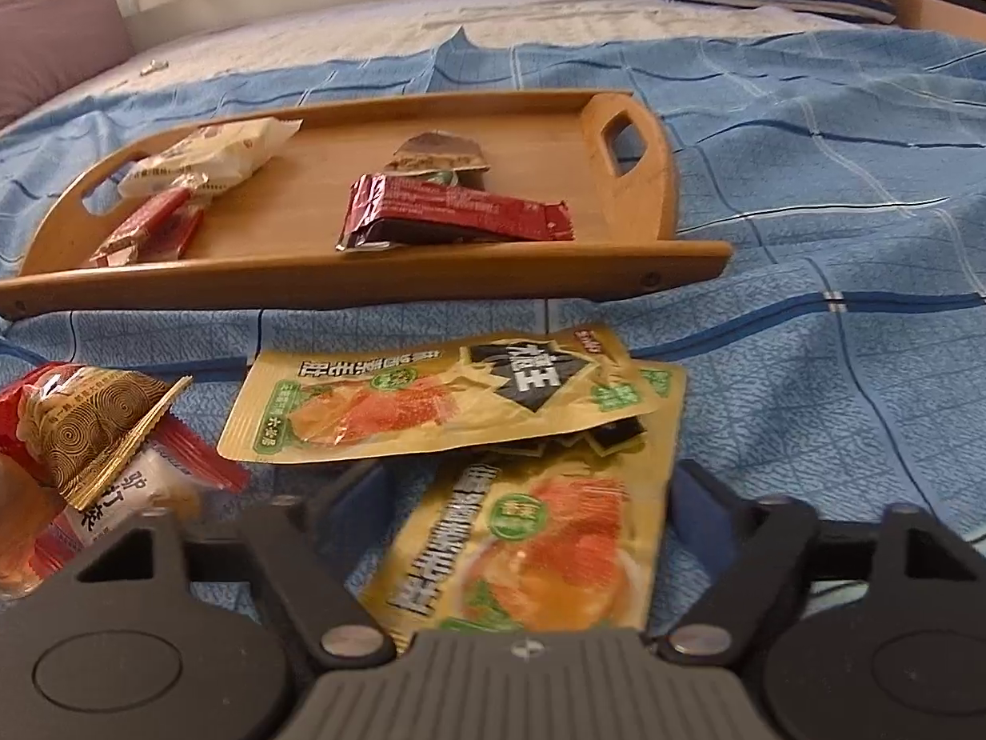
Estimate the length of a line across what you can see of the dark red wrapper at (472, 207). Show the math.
True size: about 9.2 cm
Edges: (346, 212), (565, 204)
Apparent size = sqrt((565 - 346)^2 + (212 - 204)^2) = 219 px
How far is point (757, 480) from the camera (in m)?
0.158
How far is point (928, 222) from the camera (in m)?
0.246
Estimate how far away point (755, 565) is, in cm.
7.1
